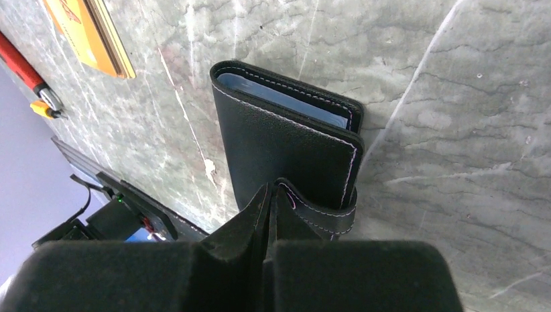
Along the camera's viewing axis, the point at column 402, row 122 is 0.104m out.
Of the point at column 18, row 230 and the point at column 357, row 23, the one with the larger depth is the point at column 18, row 230.
The point at column 481, row 210 is at a depth of 0.104m.
Of the point at column 418, row 177 and the point at column 545, row 195, the more distant from the viewpoint is the point at column 418, row 177.
The distance from the camera to the point at column 386, row 68 comes out to 0.095m.
